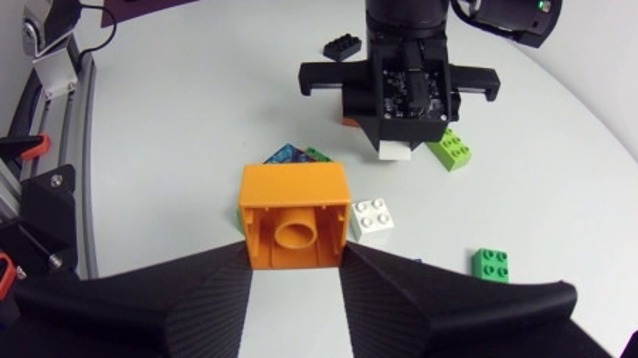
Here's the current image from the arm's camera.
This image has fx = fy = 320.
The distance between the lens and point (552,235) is 30.4cm.
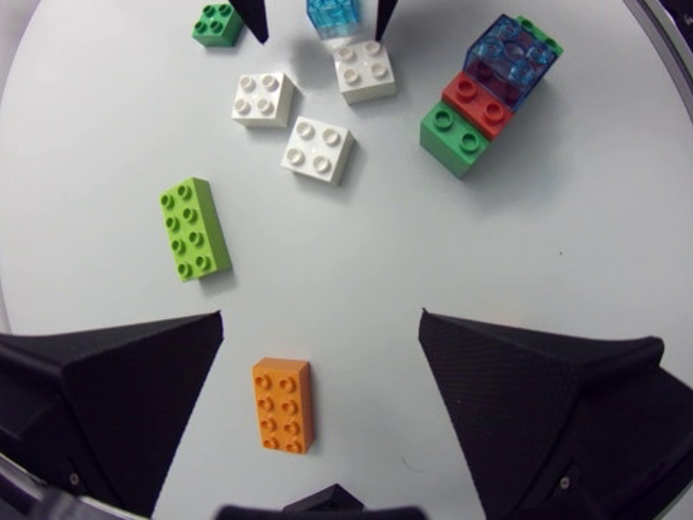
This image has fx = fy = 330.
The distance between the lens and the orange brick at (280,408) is 18.3cm.
